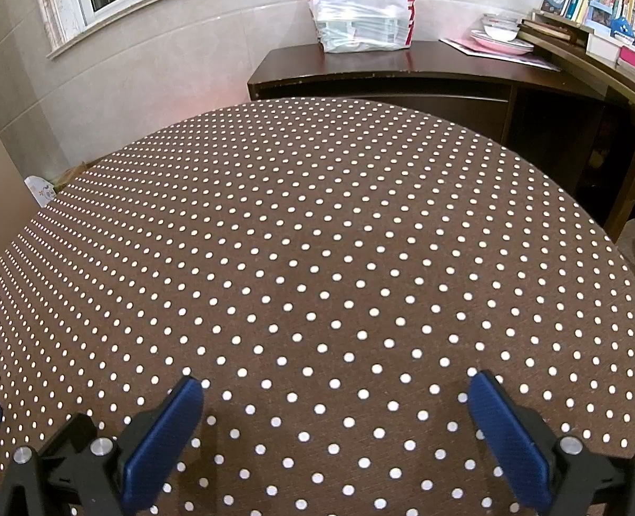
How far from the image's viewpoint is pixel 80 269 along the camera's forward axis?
0.570 ft

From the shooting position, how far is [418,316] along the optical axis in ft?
0.415

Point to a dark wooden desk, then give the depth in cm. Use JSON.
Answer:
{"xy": [384, 70], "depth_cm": 55.6}

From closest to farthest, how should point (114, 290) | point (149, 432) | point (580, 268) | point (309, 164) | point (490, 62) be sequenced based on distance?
point (149, 432), point (580, 268), point (114, 290), point (309, 164), point (490, 62)

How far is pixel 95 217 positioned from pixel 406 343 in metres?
0.233

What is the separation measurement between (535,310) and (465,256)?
4.2 centimetres

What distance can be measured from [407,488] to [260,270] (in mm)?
112

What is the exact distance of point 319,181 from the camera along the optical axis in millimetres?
191

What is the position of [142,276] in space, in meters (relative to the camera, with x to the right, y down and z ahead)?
(-0.097, 0.009, 0.161)

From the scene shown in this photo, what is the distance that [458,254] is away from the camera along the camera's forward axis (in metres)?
0.144

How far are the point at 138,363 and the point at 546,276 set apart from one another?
7.70 inches

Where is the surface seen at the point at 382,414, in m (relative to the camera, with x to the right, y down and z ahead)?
(0.023, 0.055, 0.103)

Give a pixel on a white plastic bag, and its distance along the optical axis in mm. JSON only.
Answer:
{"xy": [363, 7], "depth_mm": 593}

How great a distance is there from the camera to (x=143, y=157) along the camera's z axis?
0.841 ft

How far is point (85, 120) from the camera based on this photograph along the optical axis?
95.3 centimetres

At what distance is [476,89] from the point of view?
0.559 m

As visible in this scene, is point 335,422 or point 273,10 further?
point 273,10

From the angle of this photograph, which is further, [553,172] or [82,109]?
[82,109]

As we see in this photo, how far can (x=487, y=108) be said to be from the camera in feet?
1.865
